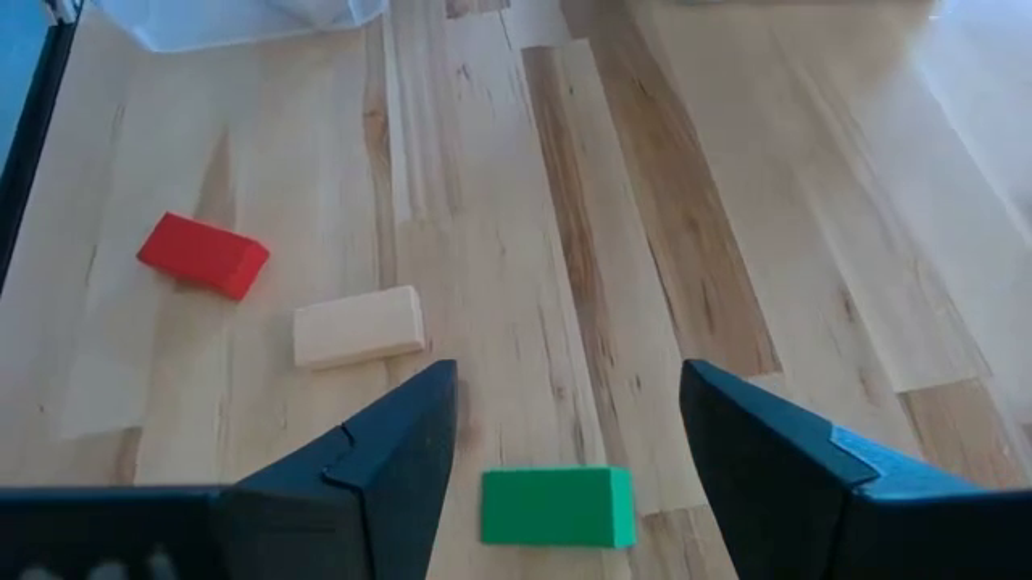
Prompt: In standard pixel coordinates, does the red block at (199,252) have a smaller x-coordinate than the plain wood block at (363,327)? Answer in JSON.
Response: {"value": "yes"}

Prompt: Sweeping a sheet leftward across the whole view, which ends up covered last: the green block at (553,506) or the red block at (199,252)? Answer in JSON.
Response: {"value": "the red block"}

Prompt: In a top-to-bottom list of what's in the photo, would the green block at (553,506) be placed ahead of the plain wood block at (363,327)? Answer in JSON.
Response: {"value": "no"}

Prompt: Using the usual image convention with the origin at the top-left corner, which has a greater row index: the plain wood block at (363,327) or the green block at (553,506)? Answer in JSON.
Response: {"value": "the green block"}

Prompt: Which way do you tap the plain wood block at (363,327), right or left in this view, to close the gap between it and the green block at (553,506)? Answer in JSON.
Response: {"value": "right"}

